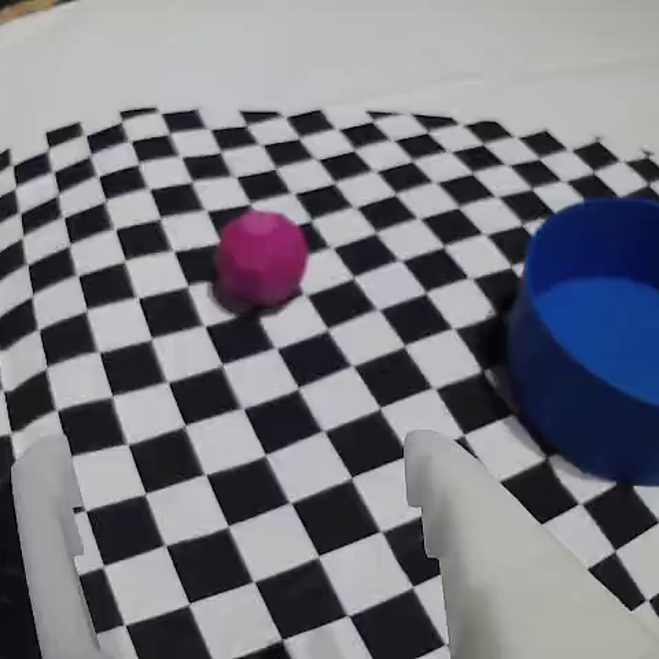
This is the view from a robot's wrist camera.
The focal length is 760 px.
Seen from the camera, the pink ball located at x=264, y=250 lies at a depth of 25.8cm.
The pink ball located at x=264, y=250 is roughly 3.1cm across.
